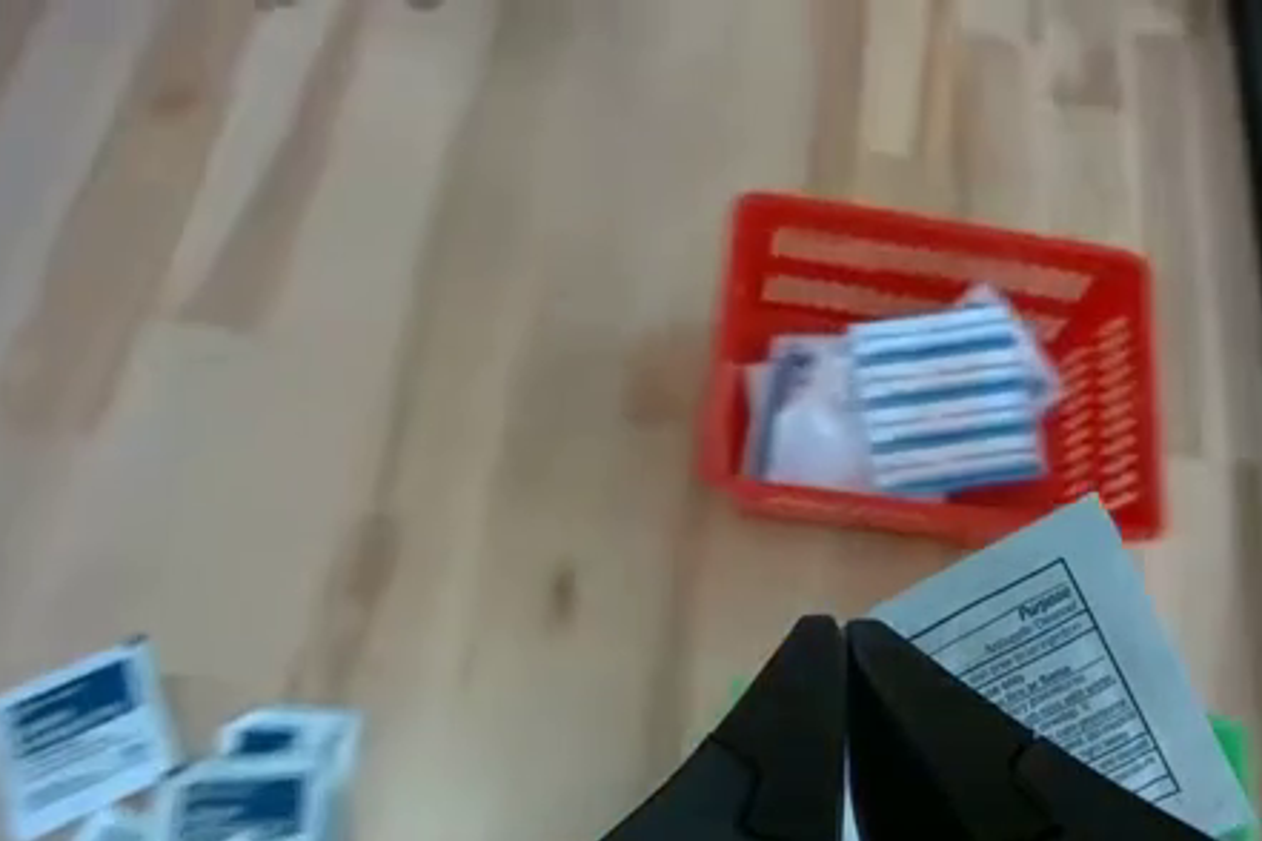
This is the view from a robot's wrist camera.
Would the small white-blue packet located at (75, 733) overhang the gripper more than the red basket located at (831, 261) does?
no
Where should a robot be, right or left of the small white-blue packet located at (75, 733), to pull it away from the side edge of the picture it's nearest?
right
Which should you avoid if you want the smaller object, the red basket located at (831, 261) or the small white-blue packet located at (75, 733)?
the red basket
